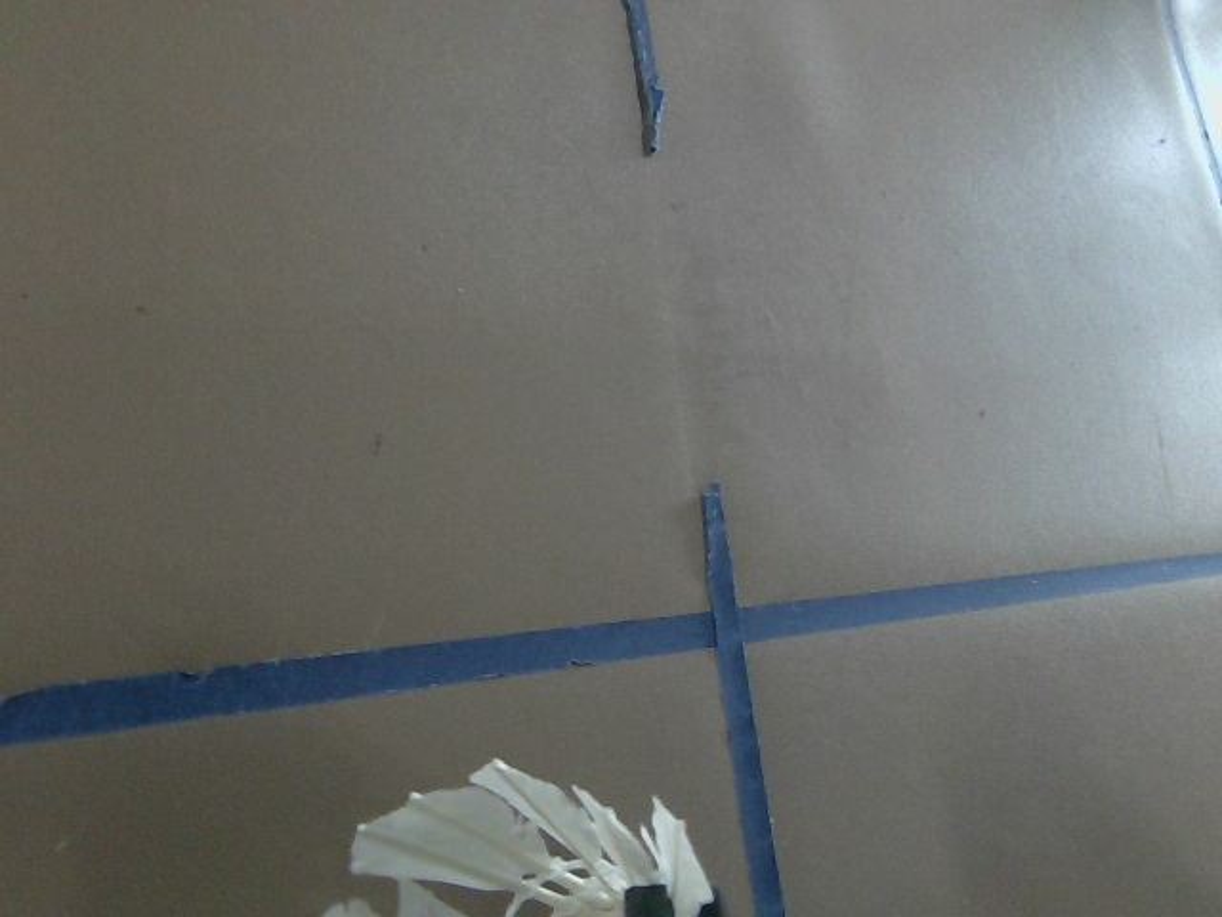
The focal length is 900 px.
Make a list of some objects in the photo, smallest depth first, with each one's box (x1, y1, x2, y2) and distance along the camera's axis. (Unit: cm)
blue tape strip: [0, 613, 714, 745], 17.5 cm
blue tape strip: [703, 485, 785, 917], 24.5 cm
blue tape strip: [743, 554, 1222, 642], 26.2 cm
blue tape strip: [622, 0, 666, 155], 28.3 cm

